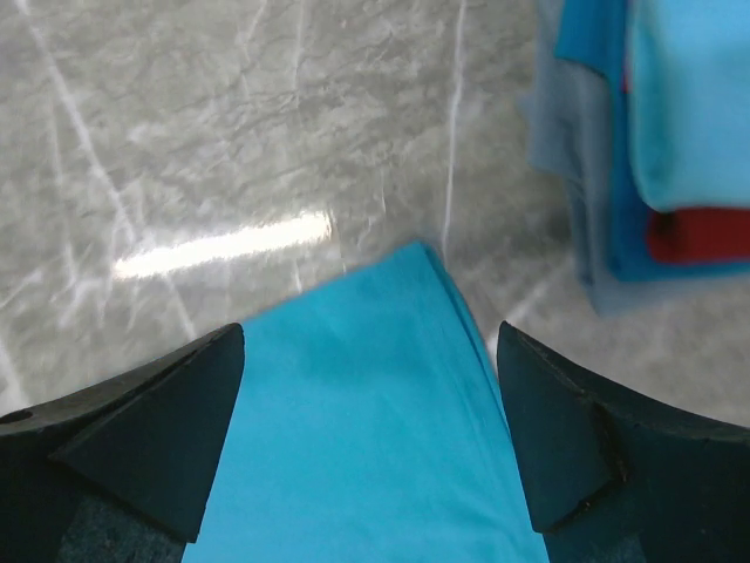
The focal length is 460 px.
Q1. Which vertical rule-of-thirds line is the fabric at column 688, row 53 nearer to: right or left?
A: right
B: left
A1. A: right

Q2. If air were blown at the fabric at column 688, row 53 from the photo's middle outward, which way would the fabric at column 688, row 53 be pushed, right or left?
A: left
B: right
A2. B: right

